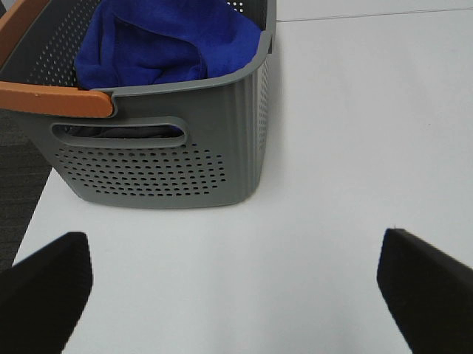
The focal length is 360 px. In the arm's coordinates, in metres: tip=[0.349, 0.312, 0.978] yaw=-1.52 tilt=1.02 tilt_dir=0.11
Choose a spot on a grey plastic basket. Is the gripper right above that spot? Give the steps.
Grey plastic basket: pixel (162, 169)
Where the gripper would land: below the image
Offset right in the image ≈ -0.085 m
Offset up in the image ≈ 0.165 m
Image right, in the arm's axes = (cos(yaw), sin(yaw)) = (cos(-1.52), sin(-1.52)) = (0.051, -0.999)
Image up, in the arm's axes = (-sin(yaw), cos(yaw)) = (0.999, 0.051)
Move = offset right · image right + offset up · image up = -0.085 · (0.051, -0.999) + 0.165 · (0.999, 0.051) = (0.161, 0.093) m
Target = tip + move = (0.349, 0.312) + (0.161, 0.093) = (0.510, 0.405) m
Length of the move = √(0.161² + 0.093²) = 0.186 m
Lined up (within 0.02 m)? 0.186 ≥ 0.02, so no
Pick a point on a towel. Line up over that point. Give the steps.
Towel: pixel (162, 43)
Where the gripper would land: below the image
Offset right in the image ≈ -0.103 m
Offset up in the image ≈ 0.348 m
Image right, in the arm's axes = (cos(yaw), sin(yaw)) = (cos(-1.52), sin(-1.52)) = (0.051, -0.999)
Image up, in the arm's axes = (-sin(yaw), cos(yaw)) = (0.999, 0.051)
Move = offset right · image right + offset up · image up = -0.103 · (0.051, -0.999) + 0.348 · (0.999, 0.051) = (0.342, 0.121) m
Target = tip + move = (0.349, 0.312) + (0.342, 0.121) = (0.691, 0.433) m
Length of the move = √(0.342² + 0.121²) = 0.363 m
Already lined up (within 0.02 m)? 0.363 ≥ 0.02, so no
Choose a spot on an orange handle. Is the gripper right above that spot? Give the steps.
Orange handle: pixel (55, 97)
Where the gripper would land: below the image
Offset right in the image ≈ -0.143 m
Offset up in the image ≈ 0.161 m
Image right, in the arm's axes = (cos(yaw), sin(yaw)) = (cos(-1.52), sin(-1.52)) = (0.051, -0.999)
Image up, in the arm's axes = (-sin(yaw), cos(yaw)) = (0.999, 0.051)
Move = offset right · image right + offset up · image up = -0.143 · (0.051, -0.999) + 0.161 · (0.999, 0.051) = (0.154, 0.151) m
Target = tip + move = (0.349, 0.312) + (0.154, 0.151) = (0.503, 0.463) m
Length of the move = √(0.154² + 0.151²) = 0.216 m
Lined up (within 0.02 m)? 0.216 ≥ 0.02, so no
